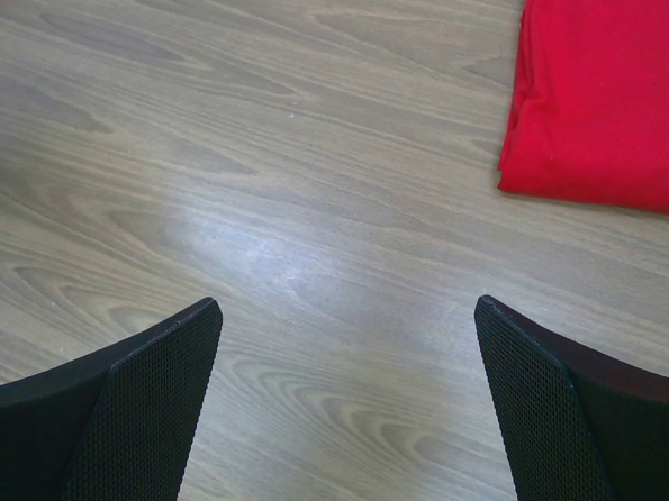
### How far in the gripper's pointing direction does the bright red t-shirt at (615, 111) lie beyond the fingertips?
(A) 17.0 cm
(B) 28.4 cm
(A)

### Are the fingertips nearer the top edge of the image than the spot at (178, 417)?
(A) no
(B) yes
(B)

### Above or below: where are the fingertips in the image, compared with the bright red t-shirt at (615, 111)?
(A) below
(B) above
(A)

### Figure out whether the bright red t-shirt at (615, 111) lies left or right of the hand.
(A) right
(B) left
(A)

